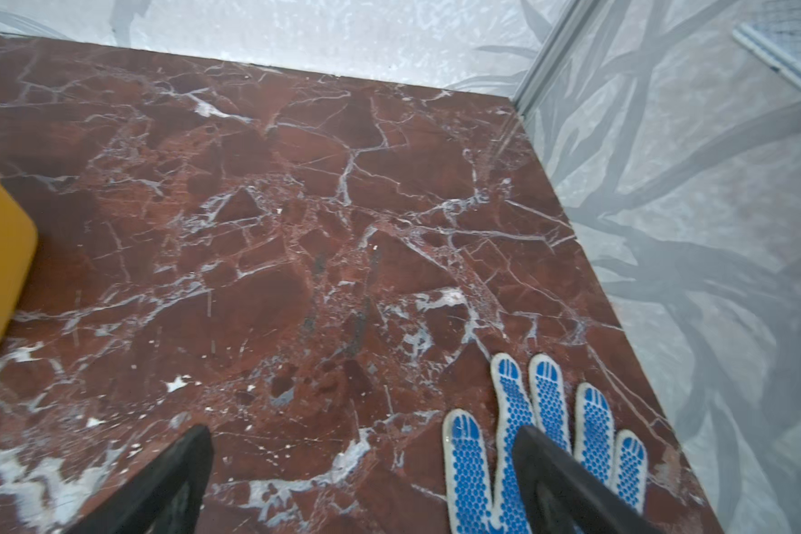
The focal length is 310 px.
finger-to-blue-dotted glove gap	8.8 inches
